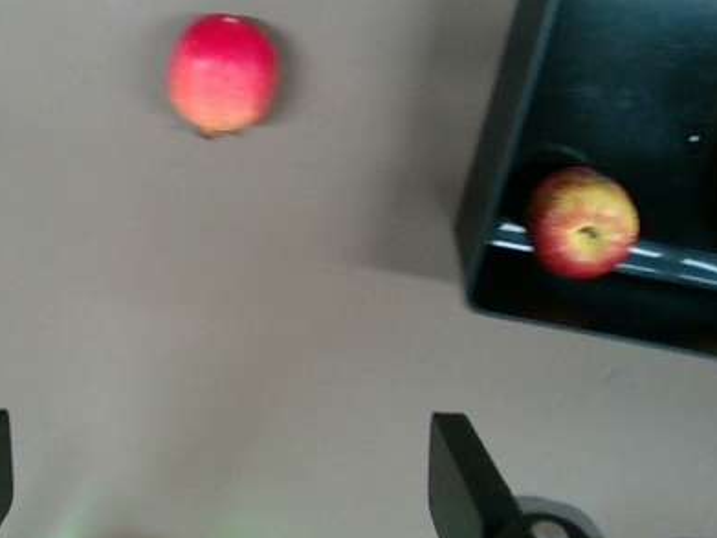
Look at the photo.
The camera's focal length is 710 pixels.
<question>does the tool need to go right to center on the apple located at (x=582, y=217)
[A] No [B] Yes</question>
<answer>B</answer>
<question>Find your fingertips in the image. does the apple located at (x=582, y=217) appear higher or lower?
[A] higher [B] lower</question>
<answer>A</answer>
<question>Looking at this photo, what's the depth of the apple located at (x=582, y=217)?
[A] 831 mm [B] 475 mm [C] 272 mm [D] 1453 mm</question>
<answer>B</answer>
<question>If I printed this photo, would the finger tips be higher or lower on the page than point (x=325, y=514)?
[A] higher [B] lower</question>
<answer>A</answer>
